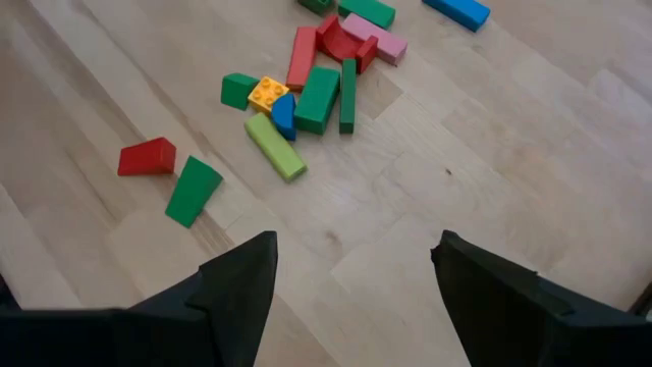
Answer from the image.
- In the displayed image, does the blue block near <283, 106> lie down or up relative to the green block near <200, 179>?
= up
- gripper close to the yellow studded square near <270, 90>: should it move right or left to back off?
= right
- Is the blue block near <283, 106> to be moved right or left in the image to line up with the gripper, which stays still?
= right
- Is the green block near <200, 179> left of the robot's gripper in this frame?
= Yes.
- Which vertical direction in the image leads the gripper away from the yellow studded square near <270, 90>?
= down
